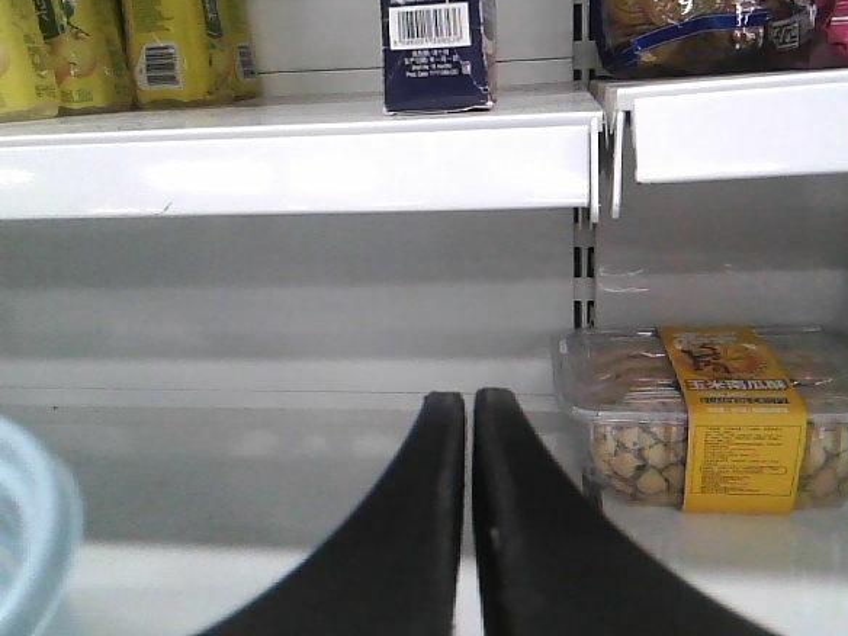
TCP correction for the cookies at (433, 19) (cm) ... left 1; up 6
jaw tips to the cookies at (433, 19) forward along the tool axis (cm) ... 18
